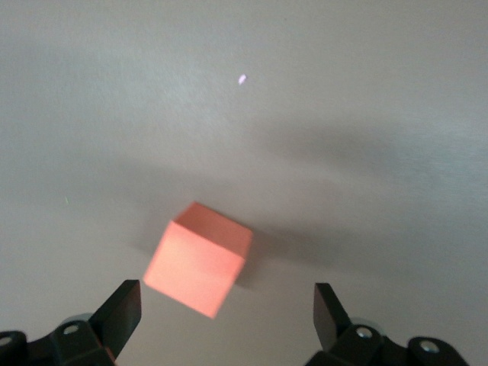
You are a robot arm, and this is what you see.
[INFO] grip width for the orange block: 2.6 inches
